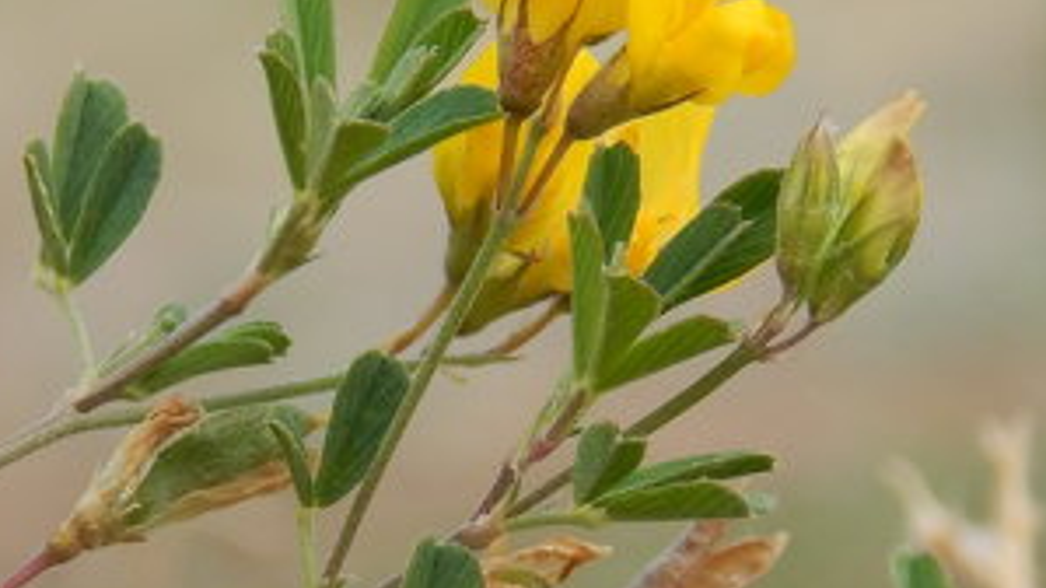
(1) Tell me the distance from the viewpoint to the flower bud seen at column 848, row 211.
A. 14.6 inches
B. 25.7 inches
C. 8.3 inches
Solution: C. 8.3 inches
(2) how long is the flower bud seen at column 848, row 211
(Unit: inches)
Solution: 0.4 inches
